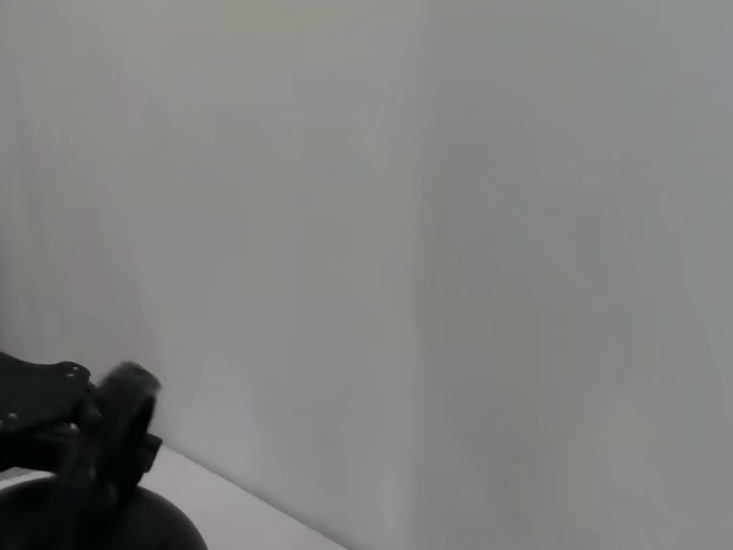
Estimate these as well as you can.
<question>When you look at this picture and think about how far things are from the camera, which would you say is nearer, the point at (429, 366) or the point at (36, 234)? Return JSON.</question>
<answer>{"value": "point at (429, 366)"}</answer>
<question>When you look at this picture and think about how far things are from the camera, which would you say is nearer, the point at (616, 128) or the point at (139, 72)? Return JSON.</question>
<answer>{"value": "point at (616, 128)"}</answer>
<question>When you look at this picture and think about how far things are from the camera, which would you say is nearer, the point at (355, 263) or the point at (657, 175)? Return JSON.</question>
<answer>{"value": "point at (657, 175)"}</answer>
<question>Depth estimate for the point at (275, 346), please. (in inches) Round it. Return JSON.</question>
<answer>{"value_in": 25}</answer>
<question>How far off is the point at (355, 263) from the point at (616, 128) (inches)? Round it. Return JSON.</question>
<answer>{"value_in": 9}</answer>
